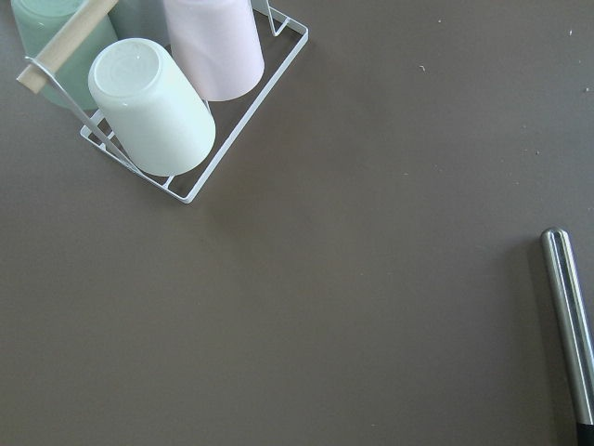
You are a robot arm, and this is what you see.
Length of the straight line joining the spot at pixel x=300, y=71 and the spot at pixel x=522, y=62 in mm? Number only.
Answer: 243
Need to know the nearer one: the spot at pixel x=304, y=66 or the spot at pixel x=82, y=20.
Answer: spot at pixel x=82, y=20
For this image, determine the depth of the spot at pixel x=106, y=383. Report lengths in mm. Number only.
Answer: 388
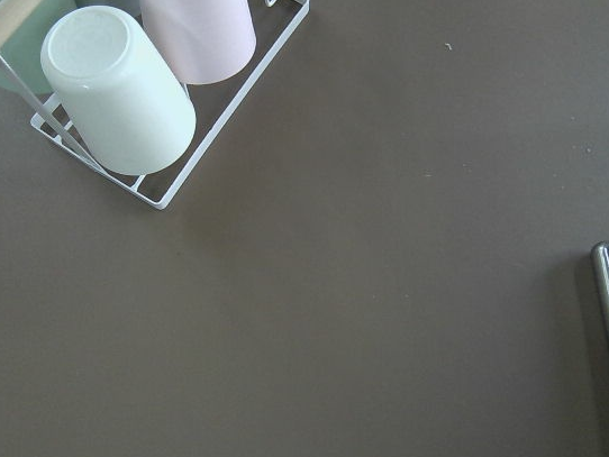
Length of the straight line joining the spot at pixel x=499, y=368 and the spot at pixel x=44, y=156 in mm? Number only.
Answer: 404
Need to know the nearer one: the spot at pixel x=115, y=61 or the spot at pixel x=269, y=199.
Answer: spot at pixel x=115, y=61
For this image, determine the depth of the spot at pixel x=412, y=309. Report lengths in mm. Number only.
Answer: 409
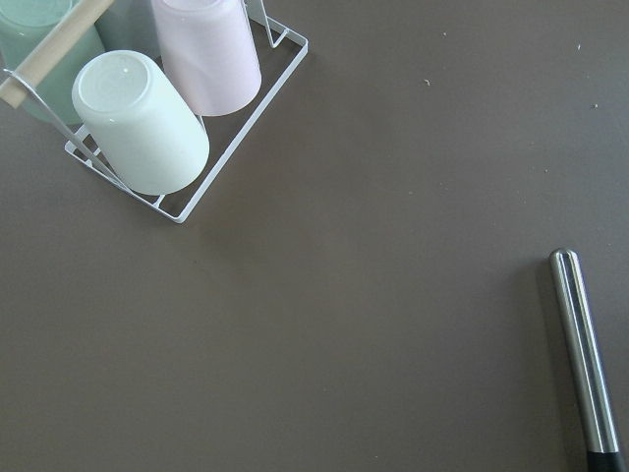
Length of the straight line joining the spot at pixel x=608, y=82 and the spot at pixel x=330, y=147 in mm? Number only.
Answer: 308
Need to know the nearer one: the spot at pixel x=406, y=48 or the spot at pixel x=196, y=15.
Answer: spot at pixel x=196, y=15
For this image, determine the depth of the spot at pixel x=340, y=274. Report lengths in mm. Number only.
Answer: 421
